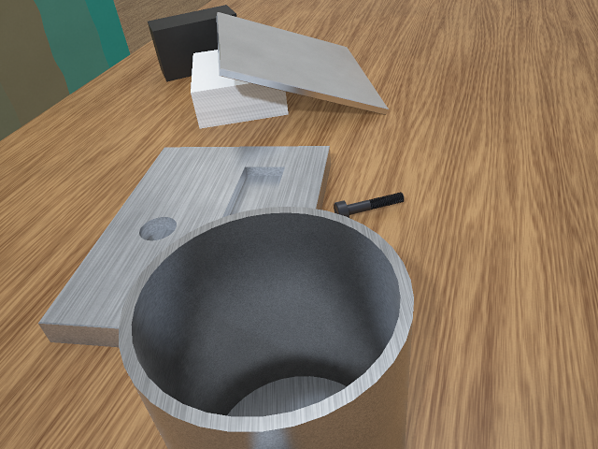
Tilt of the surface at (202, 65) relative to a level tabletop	0°
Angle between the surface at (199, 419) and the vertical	90°
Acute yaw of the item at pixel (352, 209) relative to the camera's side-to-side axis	14°
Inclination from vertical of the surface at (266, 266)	0°
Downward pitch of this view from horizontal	38°
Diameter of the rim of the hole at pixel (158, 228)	2.0 centimeters
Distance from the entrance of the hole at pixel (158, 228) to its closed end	0.9 centimeters
